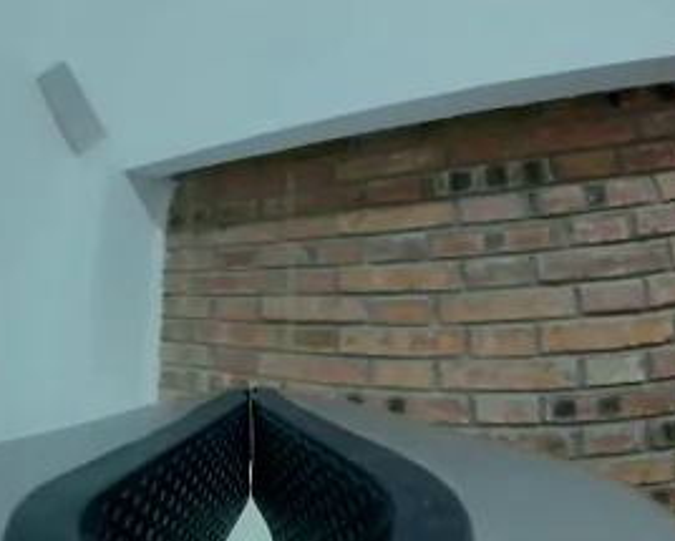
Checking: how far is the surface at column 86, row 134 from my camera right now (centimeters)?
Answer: 76.2 cm
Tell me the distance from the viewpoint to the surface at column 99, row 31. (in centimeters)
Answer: 79.1 cm
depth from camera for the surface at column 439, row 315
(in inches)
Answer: 27.5 in
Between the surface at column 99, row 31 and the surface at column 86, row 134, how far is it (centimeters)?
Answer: 34.2 cm
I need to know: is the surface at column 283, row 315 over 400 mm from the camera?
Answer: yes
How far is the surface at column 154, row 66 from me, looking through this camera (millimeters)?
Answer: 803 mm
